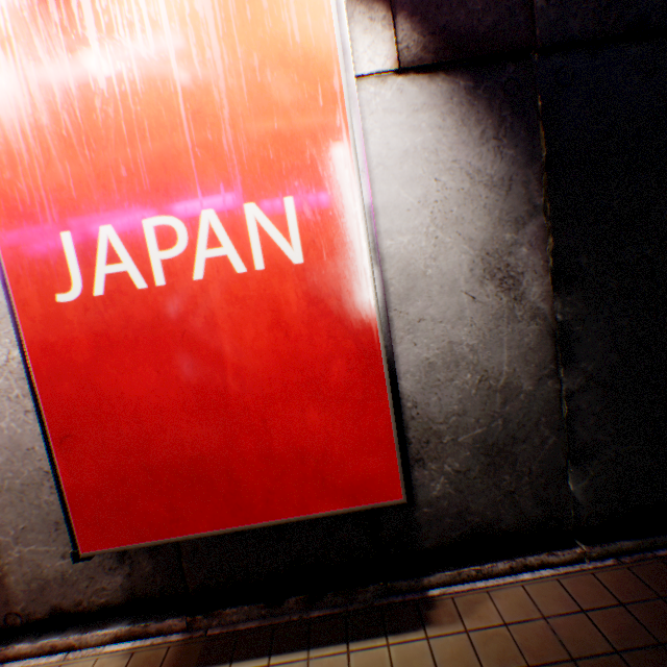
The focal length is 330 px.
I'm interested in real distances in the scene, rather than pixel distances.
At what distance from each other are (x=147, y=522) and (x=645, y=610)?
4.19 meters

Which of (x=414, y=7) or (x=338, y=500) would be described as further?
(x=414, y=7)

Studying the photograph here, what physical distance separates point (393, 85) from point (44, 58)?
101 inches

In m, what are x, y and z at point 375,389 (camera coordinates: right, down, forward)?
(0.32, 0.43, 2.54)

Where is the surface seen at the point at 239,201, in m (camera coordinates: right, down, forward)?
(-0.67, -0.93, 2.36)

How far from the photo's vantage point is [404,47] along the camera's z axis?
113 inches

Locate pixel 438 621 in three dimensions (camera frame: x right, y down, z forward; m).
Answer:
(0.94, 2.59, 3.00)

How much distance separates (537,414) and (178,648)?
4102mm

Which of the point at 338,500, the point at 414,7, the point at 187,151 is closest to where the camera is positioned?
the point at 187,151

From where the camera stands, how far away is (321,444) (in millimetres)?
2580

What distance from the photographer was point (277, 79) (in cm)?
228

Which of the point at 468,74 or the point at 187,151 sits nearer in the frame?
the point at 187,151

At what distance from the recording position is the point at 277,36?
2.25 metres

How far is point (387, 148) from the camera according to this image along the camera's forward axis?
2988 millimetres

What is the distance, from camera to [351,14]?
283 cm

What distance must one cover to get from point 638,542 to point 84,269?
555 cm

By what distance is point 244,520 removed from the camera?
2.63 m

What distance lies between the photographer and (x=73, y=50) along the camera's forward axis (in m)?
2.22

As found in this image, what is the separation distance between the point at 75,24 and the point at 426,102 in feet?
8.68

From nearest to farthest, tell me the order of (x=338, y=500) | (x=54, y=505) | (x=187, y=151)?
(x=187, y=151)
(x=338, y=500)
(x=54, y=505)

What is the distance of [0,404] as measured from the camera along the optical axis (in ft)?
10.3

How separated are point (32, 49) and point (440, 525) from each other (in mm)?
5086

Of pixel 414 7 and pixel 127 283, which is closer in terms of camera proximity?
pixel 127 283
